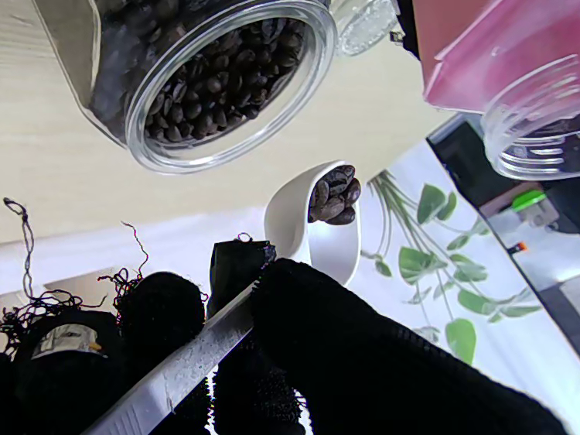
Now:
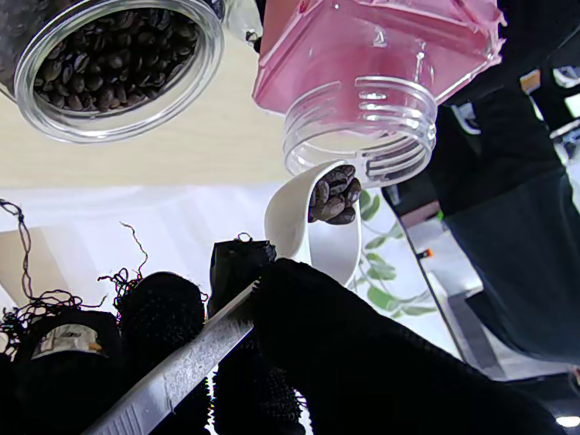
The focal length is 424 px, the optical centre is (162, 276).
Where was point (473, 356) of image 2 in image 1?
[579, 354]
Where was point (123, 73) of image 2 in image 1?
[222, 96]
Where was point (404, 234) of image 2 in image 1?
[490, 230]
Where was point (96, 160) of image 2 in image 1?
[163, 193]
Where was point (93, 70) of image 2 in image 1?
[191, 97]
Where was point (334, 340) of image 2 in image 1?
on the gripper
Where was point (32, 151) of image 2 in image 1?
[103, 192]
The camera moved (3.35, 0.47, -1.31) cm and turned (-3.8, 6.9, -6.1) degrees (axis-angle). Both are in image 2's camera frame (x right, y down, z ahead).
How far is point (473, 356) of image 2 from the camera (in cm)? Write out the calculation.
Same point in image 1: (579, 354)
Lens distortion: too large to triangulate
Depth ≈ 275.6 cm
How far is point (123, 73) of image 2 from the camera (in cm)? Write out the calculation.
Same point in image 1: (222, 96)
Lens distortion: small
Corrected for the turn = (222, 96) rotated by (3.8, -6.9, 6.1) degrees = (192, 69)
Shift in x = 192 − 123 = 69 px
Pixels from centre = 192 − 162 = 30 px
Depth = (focal length × move right − pixels from centre × move ahead) / shift = (424 × 3.35 − 30 × (-1.31)) / 69 = (1420.4 − (-39.3)) / 69 = 1459.7 / 69 = 21.2 cm
